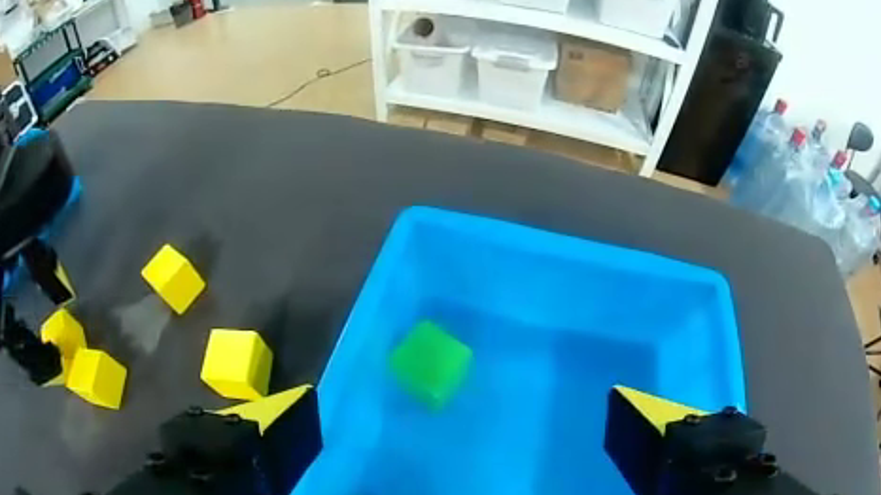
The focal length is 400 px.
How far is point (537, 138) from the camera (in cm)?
152.3
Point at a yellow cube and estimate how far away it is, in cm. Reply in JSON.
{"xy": [172, 276], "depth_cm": 20.2}
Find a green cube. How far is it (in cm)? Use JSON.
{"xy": [430, 361], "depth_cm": 18.5}
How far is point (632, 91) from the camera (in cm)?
150.1
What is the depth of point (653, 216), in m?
0.306
